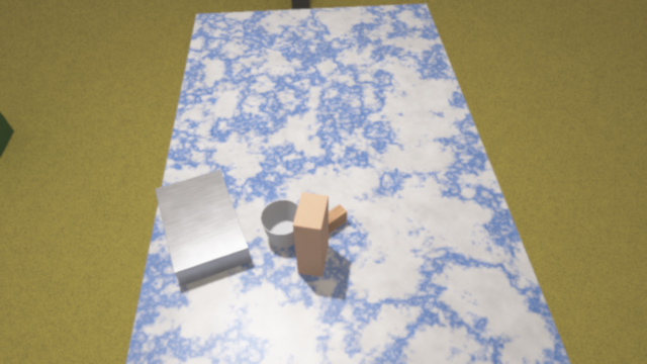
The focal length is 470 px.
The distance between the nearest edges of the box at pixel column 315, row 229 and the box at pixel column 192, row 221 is 0.110 m.
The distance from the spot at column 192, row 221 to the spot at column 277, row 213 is 0.196 m.
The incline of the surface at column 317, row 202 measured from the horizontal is 0°.
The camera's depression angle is 50°.
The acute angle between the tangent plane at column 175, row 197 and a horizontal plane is 0°.
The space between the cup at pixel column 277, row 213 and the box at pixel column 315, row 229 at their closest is 0.007 m.
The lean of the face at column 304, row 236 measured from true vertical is 0°.
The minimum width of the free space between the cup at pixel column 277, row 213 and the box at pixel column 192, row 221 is 0.045 m.
